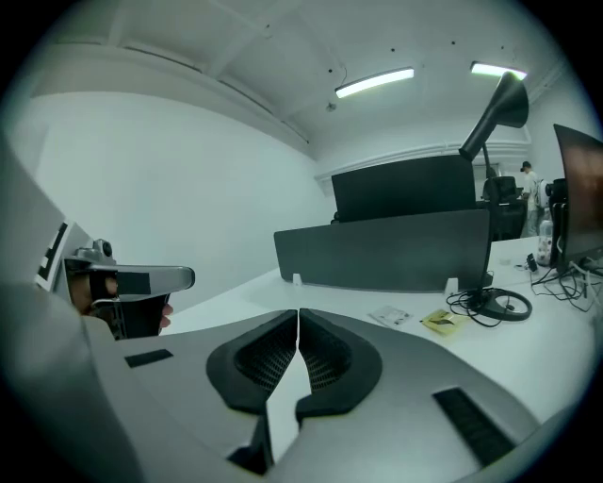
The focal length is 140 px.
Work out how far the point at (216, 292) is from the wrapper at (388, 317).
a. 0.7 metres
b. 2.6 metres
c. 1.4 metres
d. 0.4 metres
c.
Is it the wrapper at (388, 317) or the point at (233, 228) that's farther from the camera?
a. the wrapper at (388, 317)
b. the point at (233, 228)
b.
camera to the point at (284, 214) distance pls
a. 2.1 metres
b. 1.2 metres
a.
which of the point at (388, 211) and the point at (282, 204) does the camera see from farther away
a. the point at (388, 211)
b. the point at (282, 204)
b.
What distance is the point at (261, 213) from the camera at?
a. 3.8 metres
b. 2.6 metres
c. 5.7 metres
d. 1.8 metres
d.
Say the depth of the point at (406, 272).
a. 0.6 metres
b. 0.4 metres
b.
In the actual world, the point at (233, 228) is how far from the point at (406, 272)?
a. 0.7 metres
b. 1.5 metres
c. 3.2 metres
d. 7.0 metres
b.
